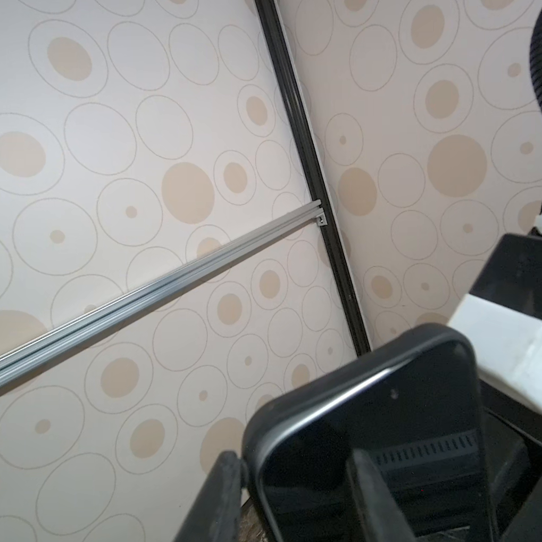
gripper-frame vertical shift to the black phone case at (405, 352)	up 2.2 centimetres
the black phone case at (405, 352) ahead of fingertips along the approach axis	1.8 centimetres
fingertip-to-black phone case at (405, 352) lateral offset	right 3.3 centimetres
